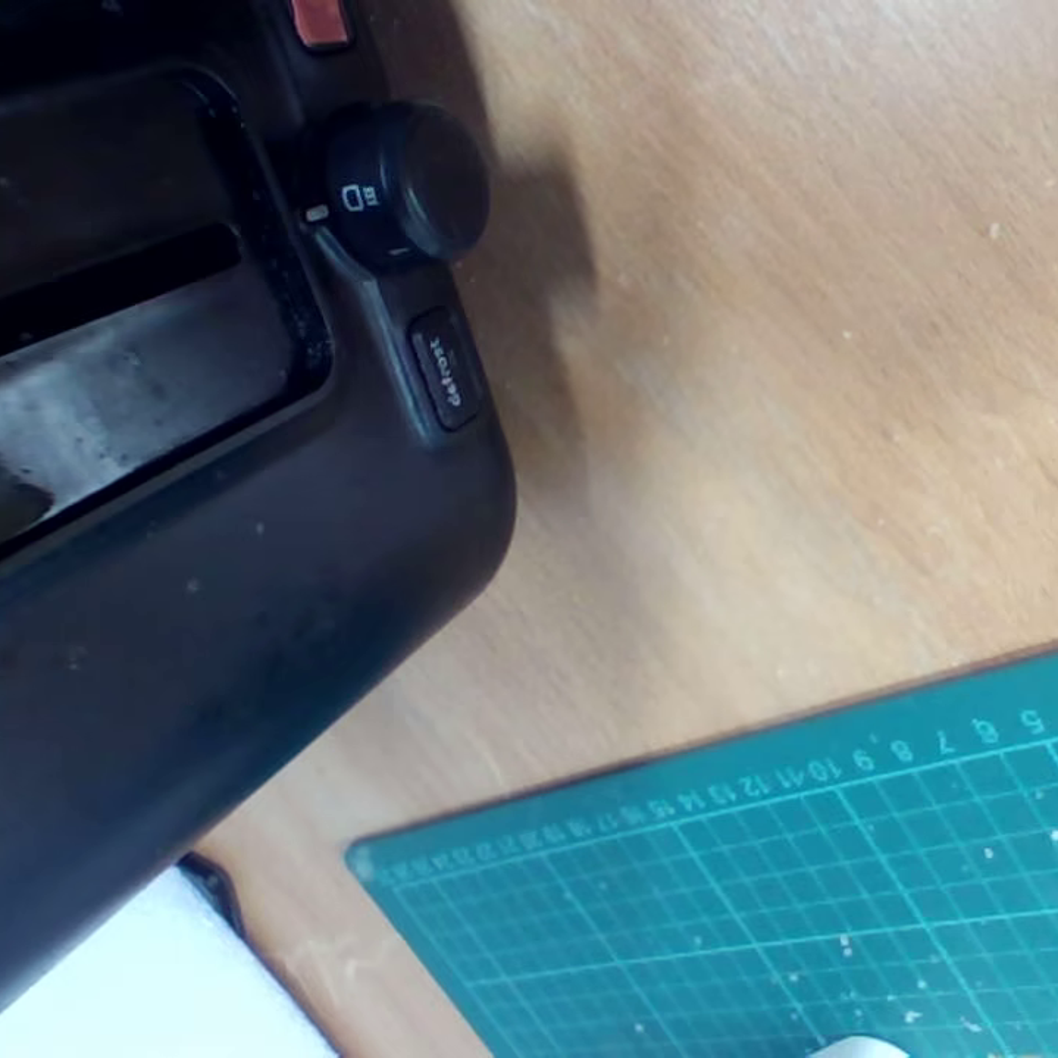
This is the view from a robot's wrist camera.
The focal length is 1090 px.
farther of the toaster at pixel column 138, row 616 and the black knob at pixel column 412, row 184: The black knob.
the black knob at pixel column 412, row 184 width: 37 mm.
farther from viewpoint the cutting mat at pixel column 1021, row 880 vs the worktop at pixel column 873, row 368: The cutting mat.
